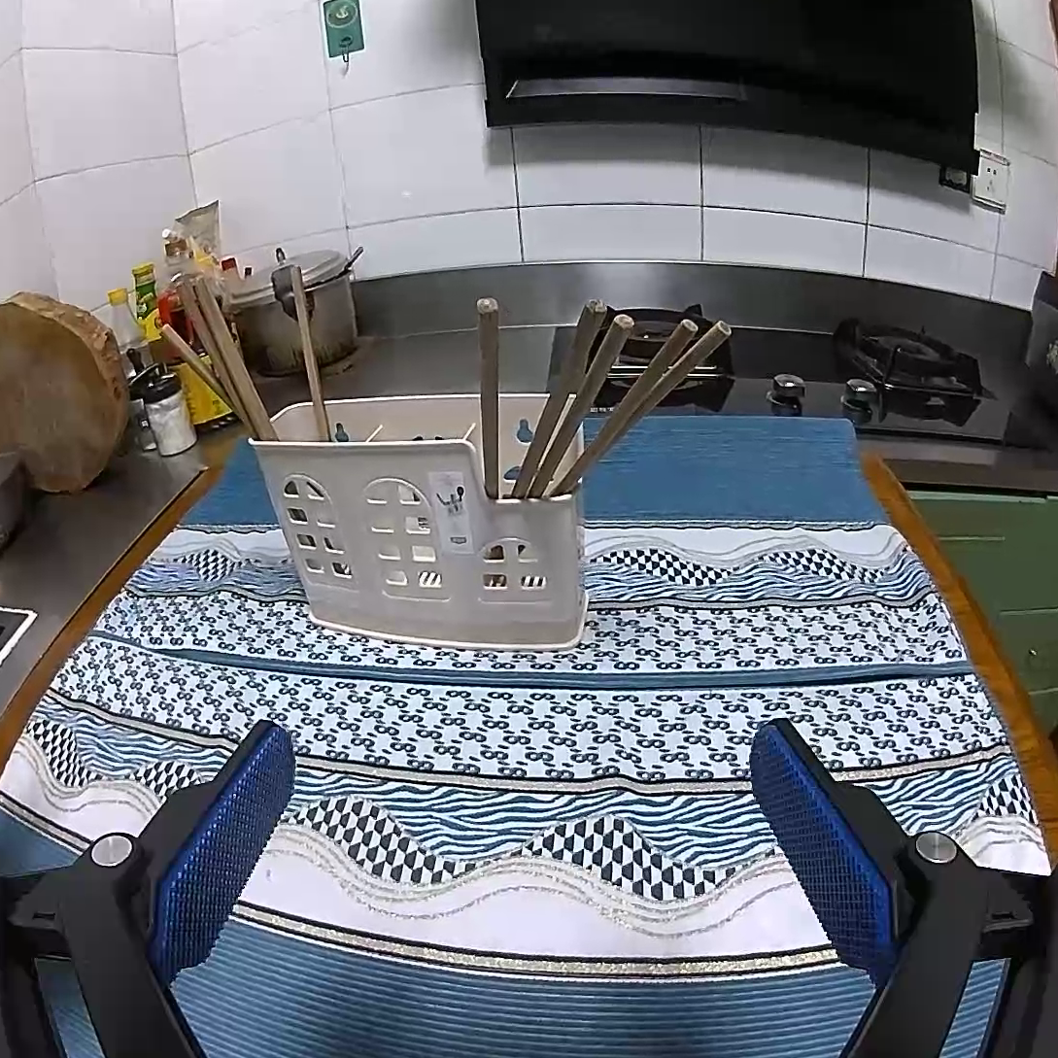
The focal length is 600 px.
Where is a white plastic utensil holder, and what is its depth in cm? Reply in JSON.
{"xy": [398, 543], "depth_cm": 34.1}
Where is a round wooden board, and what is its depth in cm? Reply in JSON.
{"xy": [36, 381], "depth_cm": 59.1}
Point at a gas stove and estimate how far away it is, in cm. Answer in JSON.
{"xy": [895, 381], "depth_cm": 74.1}
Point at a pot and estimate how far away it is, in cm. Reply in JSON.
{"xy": [263, 320], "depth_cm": 86.0}
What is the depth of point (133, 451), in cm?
77.9
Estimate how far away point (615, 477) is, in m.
0.53
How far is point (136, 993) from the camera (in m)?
0.04
